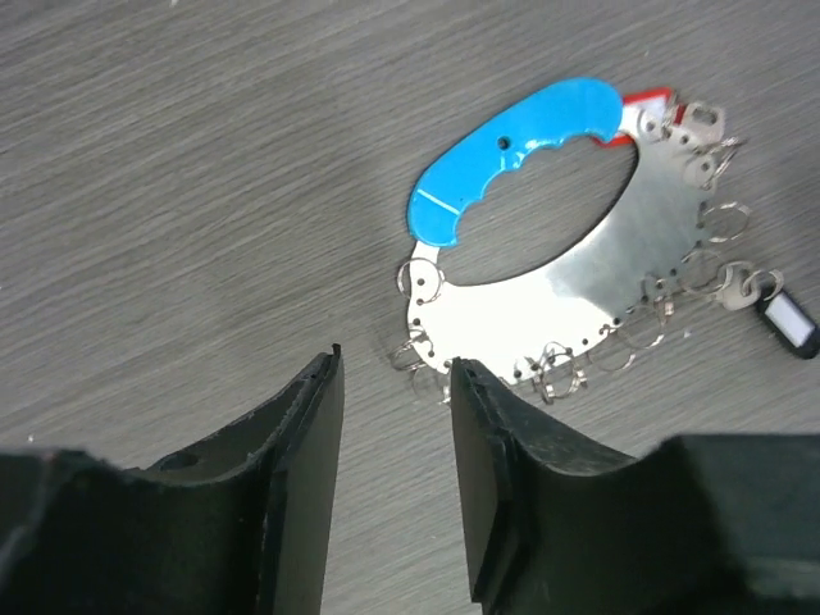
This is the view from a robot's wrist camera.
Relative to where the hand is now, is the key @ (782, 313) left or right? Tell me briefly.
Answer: Going by the photo, right.
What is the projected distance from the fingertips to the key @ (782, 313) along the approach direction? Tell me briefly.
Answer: About 0.083 m, forward only.
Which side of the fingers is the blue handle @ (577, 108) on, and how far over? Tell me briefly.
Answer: For the blue handle @ (577, 108): 0.082 m to the right.
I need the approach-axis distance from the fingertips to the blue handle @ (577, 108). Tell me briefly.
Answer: 0.141 m more.
